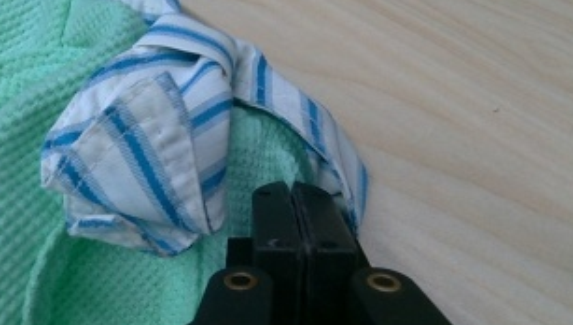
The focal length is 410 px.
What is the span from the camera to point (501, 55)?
156mm

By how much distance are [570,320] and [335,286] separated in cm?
8.0

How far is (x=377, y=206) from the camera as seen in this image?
121 mm

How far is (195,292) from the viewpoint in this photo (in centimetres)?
9.1

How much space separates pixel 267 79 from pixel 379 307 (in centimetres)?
7.3

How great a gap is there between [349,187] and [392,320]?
49 mm

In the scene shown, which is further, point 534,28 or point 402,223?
point 534,28

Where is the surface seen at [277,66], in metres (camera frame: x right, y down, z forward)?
(-0.004, -0.034, 0.148)

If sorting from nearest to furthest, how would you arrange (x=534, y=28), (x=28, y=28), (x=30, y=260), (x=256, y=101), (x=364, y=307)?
(x=364, y=307), (x=30, y=260), (x=256, y=101), (x=28, y=28), (x=534, y=28)

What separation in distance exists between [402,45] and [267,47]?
0.049 meters

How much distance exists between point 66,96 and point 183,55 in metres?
0.037

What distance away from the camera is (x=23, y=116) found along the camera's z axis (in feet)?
0.356

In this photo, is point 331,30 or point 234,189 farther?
point 331,30

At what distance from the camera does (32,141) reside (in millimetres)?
106

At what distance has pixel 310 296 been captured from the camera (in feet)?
0.239

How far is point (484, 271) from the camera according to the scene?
117mm

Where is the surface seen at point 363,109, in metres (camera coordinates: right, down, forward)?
(0.025, -0.018, 0.141)

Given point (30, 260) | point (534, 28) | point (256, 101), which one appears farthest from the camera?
point (534, 28)

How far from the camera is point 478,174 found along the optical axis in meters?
0.132

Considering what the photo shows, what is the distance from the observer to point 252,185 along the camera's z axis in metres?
0.104

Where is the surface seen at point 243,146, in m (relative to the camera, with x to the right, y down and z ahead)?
(-0.012, -0.004, 0.108)

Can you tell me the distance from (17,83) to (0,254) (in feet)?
0.217

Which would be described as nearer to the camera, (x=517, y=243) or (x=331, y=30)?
(x=517, y=243)
